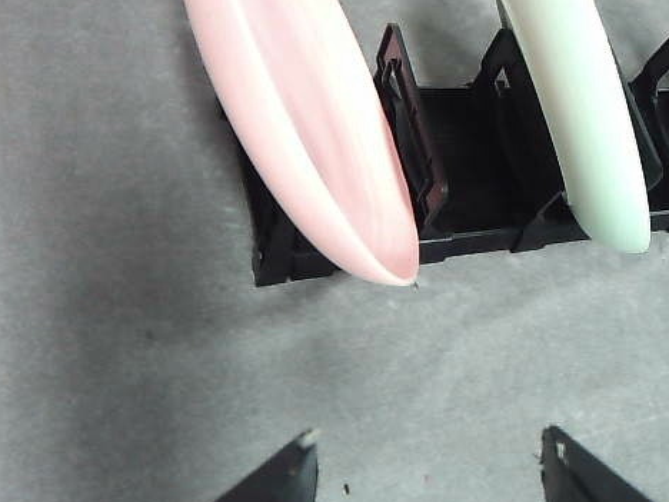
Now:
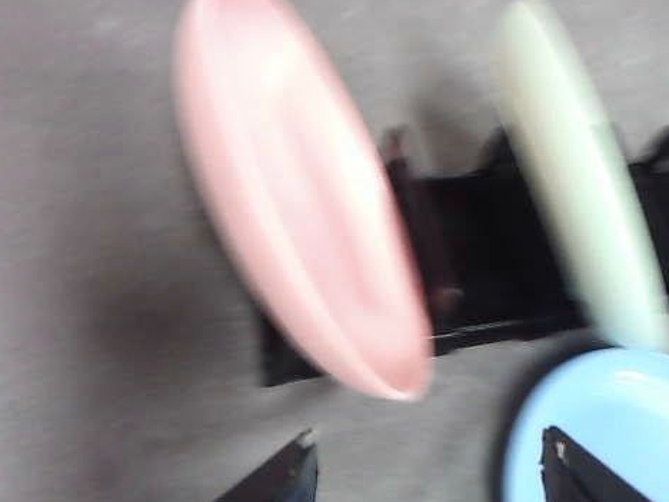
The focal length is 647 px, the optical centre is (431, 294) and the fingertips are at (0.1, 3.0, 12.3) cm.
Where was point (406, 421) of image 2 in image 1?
[396, 322]
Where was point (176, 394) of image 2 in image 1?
[170, 289]
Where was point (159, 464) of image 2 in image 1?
[153, 354]
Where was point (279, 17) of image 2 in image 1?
out of view
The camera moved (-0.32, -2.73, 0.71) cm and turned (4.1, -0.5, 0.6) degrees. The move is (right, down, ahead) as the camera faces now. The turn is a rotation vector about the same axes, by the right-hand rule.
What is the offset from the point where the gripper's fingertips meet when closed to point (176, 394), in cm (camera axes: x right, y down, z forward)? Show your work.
In image 1: (170, 289)
Lens distortion: small
Without the rotation = (170, 289) rotated by (-4.1, 0.5, -0.6) degrees = (176, 338)
Disparity in y = 338 - 394 = -56 px
Pixels from centre = 338 - 294 = 44 px
Depth = (focal length × move down - pixels from centre × move ahead) / disparity = (647 × (-2.73) - 44 × 0.71) / (-56) = (-1766.31 - 31.24) / (-56) = -1797.55 / (-56) = 32.1 cm
Right of the camera ≈ -12.5 cm
Down from the camera ≈ 4.9 cm
Offset = (right, down, depth) - fingertips = (-12.5, 4.9, 32.1) - (0.1, 3.0, 12.3) = (-12.6, 1.9, 19.8) cm
Between the fingers? no
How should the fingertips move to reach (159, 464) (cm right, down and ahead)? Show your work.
In image 1: (153, 354)
Lens distortion: small
Without the rotation = (153, 354) rotated by (-4.1, 0.5, -0.6) degrees = (158, 404)
Disparity in y = 404 - 464 = -60 px
Pixels from centre = 404 - 294 = 110 px
Depth = (focal length × move down - pixels from centre × move ahead) / disparity = (647 × (-2.73) - 110 × 0.71) / (-60) = (-1766.31 - 78.1) / (-60) = -1844.41 / (-60) = 30.7 cm
Right of the camera ≈ -12.8 cm
Down from the camera ≈ 8.0 cm
Offset = (right, down, depth) - fingertips = (-12.8, 8.0, 30.7) - (0.1, 3.0, 12.3) = (-12.9, 5.0, 18.4) cm
Between the fingers? no
